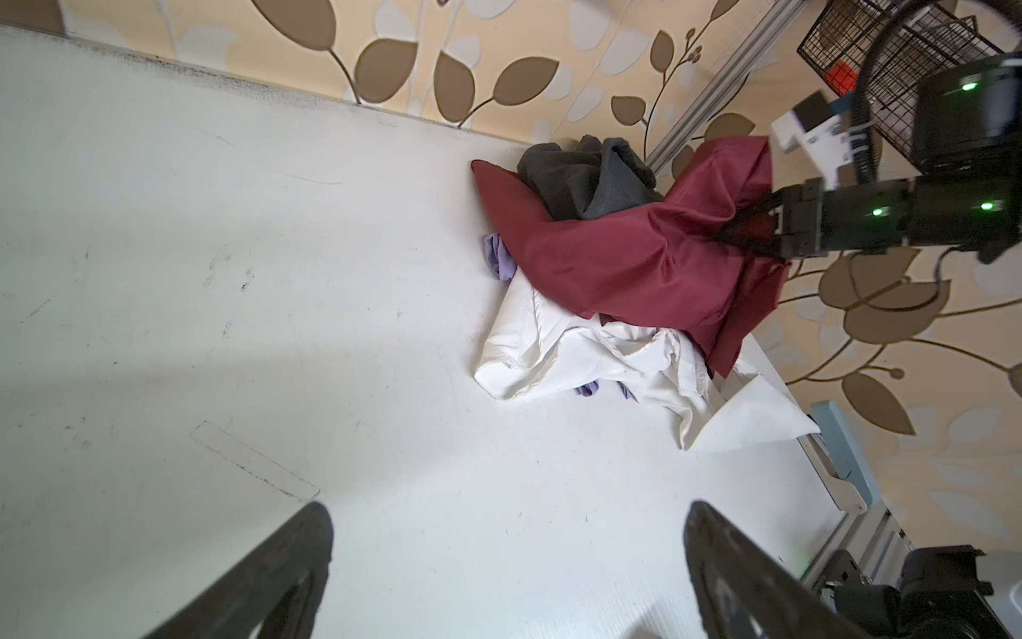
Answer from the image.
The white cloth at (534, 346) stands 7.5 cm high.
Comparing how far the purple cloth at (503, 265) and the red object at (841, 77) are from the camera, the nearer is the purple cloth.
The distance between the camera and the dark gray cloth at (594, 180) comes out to 43.5 cm.
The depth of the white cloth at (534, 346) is 37.4 cm.
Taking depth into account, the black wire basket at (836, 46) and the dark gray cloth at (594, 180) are 43.6 cm apart.
